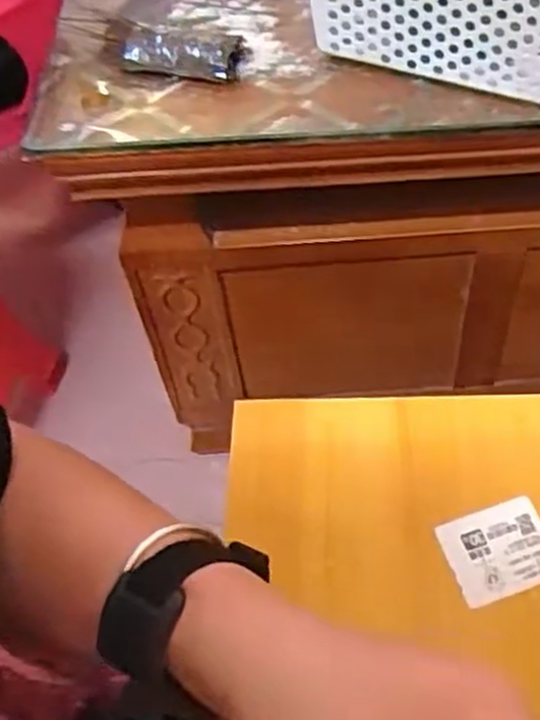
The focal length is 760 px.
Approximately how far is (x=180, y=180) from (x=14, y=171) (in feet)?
2.72

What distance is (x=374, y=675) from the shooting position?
0.685ft

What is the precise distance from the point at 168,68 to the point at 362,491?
1.320 ft

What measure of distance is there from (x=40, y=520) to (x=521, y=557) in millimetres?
250

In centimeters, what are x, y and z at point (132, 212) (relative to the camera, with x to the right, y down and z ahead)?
(-12.5, -13.8, 72.0)

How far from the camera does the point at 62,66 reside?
26.65 inches

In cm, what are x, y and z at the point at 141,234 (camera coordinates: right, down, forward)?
(-11.7, -11.7, 72.1)

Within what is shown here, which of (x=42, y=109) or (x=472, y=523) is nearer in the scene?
(x=472, y=523)

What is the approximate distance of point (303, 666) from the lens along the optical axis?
0.709 feet

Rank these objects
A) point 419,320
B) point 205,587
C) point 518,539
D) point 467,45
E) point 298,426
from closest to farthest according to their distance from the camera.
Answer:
point 205,587
point 518,539
point 298,426
point 467,45
point 419,320

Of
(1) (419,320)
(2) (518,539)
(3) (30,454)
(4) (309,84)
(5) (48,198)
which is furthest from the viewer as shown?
(5) (48,198)

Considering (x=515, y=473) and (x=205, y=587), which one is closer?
(x=205, y=587)

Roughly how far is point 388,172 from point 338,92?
7.9cm

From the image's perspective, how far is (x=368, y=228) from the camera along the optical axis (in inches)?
28.14

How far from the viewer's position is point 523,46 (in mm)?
549

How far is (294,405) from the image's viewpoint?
0.48 metres

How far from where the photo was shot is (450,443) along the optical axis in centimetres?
44.5

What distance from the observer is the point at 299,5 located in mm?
689

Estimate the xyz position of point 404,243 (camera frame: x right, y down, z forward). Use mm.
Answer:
(132, -114, 725)

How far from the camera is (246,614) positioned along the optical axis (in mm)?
241

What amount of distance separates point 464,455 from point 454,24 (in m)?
0.34

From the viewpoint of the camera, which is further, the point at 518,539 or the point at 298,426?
the point at 298,426

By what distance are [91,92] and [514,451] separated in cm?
45.0
